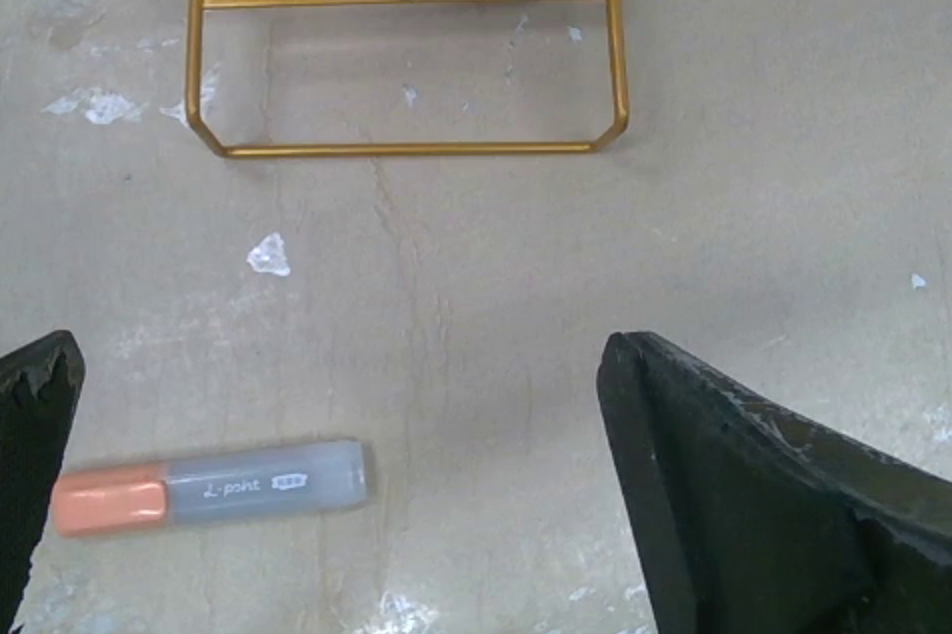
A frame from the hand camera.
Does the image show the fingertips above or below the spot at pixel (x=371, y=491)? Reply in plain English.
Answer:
In the image, the fingertips are above the spot at pixel (x=371, y=491).
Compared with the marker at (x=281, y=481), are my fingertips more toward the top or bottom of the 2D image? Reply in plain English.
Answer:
The fingertips are closer to the top edge than the marker at (x=281, y=481).
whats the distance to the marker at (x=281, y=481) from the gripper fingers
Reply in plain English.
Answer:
The separation between the fingertips and the marker at (x=281, y=481) measures 18.7 centimetres.
